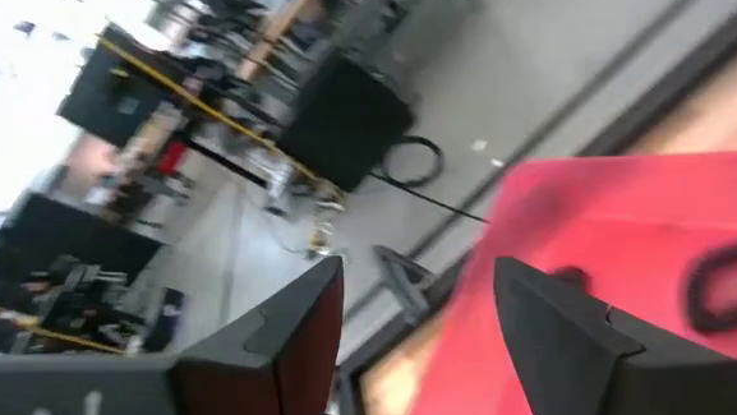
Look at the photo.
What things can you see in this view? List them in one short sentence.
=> I can see two black gripper fingers, a pinkish-red tray-like container with dark items in it, a wooden surface with a black edge, a grey floor, cables and dark boxy equipment.
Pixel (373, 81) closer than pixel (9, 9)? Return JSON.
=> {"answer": true}
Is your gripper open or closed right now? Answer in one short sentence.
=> My gripper is open.
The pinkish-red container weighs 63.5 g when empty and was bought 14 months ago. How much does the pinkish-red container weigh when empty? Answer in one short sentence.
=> The pinkish-red container weighs 63.5 g when empty.
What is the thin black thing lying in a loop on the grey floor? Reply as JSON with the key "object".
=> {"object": "cable"}
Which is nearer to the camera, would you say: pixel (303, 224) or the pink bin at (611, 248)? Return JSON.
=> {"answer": "pink bin at (611, 248)"}
